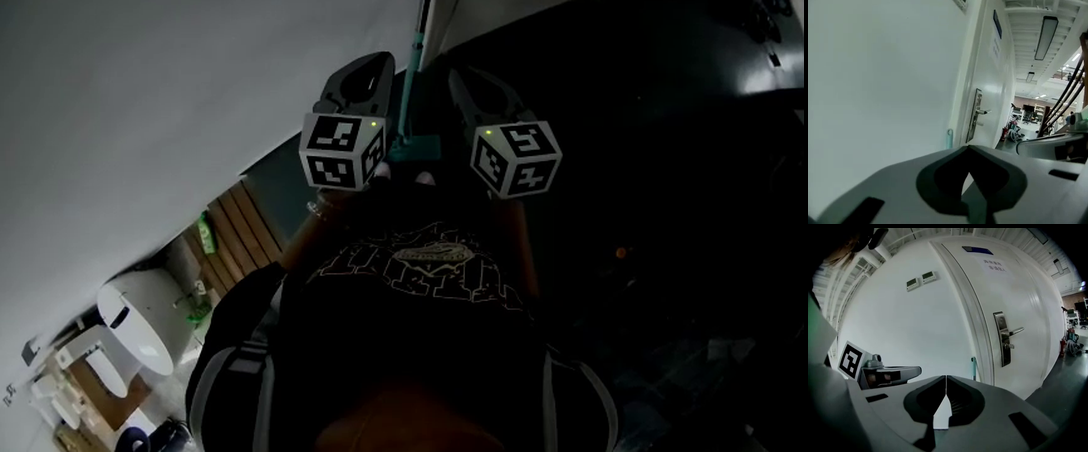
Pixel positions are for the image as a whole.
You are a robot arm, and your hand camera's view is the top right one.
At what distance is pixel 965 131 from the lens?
1.633 ft

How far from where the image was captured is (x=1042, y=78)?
87.84 inches

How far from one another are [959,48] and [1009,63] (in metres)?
1.419

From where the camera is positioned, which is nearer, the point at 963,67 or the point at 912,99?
the point at 912,99

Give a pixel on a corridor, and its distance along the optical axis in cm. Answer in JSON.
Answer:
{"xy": [1029, 132], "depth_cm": 270.2}

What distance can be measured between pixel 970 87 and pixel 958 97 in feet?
0.388

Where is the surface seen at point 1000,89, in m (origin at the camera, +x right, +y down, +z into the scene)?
(0.647, -0.274, 0.969)

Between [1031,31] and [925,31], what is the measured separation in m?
2.043

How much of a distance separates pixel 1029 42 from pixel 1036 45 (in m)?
0.220

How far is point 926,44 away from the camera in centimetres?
20.3

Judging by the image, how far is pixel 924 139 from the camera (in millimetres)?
293

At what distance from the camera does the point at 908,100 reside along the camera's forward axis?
0.730 ft

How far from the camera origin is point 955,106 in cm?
35.8

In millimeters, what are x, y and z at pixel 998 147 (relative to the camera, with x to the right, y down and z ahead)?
(1203, 911, 1971)

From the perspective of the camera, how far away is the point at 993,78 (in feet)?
2.119

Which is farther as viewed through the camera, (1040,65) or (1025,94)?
(1025,94)

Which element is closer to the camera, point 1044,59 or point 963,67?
point 963,67

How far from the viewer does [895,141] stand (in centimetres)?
22.0
